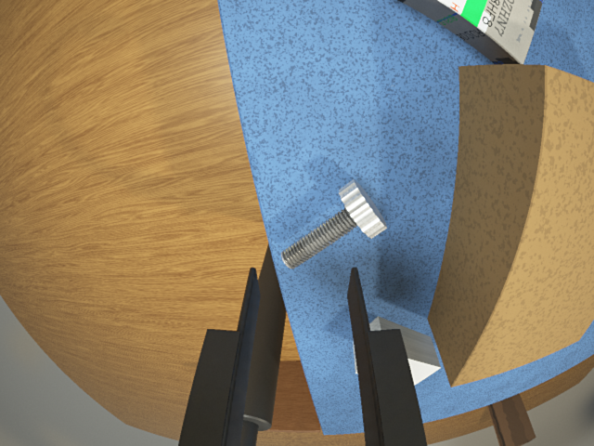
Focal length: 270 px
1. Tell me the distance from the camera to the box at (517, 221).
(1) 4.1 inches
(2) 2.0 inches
(1) 4.1 inches
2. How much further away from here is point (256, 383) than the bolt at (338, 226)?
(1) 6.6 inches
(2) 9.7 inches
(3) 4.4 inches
(2) 9.7 inches
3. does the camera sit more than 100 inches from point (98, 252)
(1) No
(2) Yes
(1) No
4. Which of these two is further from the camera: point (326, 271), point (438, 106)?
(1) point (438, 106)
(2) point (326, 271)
(2) point (326, 271)
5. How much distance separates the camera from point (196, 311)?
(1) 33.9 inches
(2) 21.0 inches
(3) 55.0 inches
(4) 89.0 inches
(3) 55.0 inches
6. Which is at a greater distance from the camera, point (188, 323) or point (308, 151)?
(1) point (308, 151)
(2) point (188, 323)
(2) point (188, 323)
